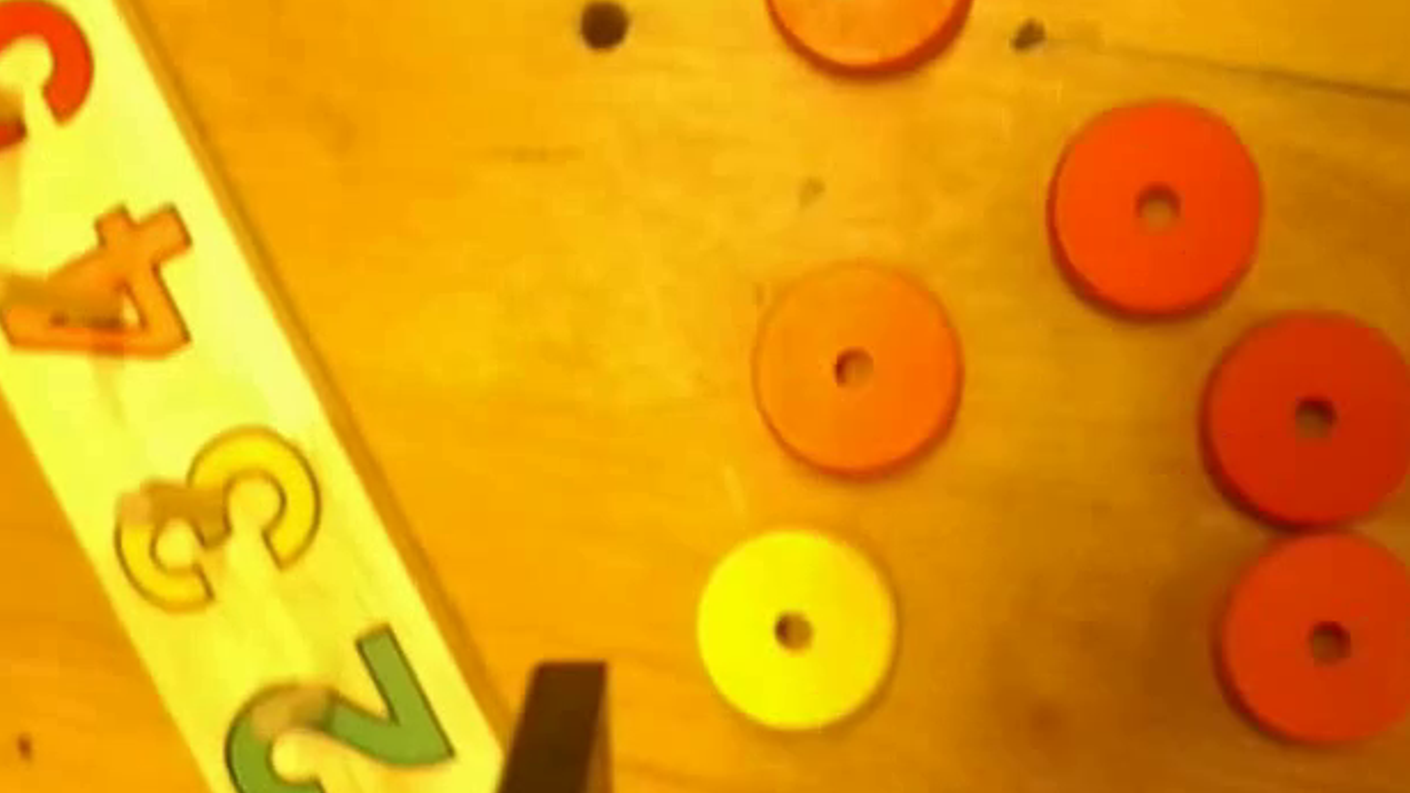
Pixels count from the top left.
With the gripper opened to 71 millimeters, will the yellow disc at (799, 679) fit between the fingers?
yes
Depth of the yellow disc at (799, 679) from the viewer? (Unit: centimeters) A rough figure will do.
30
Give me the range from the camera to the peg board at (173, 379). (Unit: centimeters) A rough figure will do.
31
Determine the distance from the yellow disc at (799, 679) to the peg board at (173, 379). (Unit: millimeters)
128
